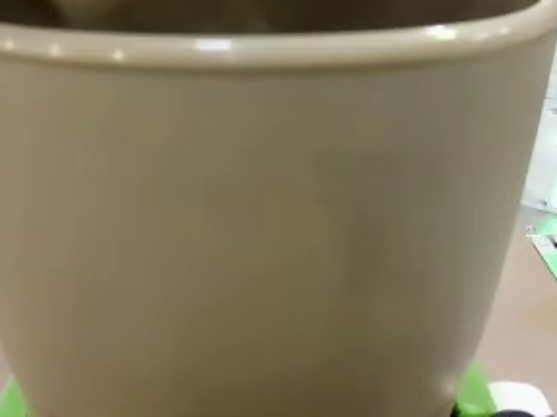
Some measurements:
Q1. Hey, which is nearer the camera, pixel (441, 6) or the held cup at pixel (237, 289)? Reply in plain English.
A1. Between pixel (441, 6) and the held cup at pixel (237, 289), the one closer to the camera is the held cup at pixel (237, 289).

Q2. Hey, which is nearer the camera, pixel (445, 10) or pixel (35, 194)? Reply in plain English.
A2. Between pixel (445, 10) and pixel (35, 194), the one closer to the camera is pixel (35, 194).

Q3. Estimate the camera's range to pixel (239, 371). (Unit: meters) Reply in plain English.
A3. Relative to the camera, pixel (239, 371) sits at a depth of 0.072 m.

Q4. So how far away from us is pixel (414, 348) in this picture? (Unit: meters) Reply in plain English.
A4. Along the camera's viewing axis, pixel (414, 348) is 0.079 m out.

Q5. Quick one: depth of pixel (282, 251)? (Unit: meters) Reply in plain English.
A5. Pixel (282, 251) lies at roughly 0.064 m from the camera.

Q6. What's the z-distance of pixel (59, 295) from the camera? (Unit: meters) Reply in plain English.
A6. The scene depth at pixel (59, 295) is 0.070 m.

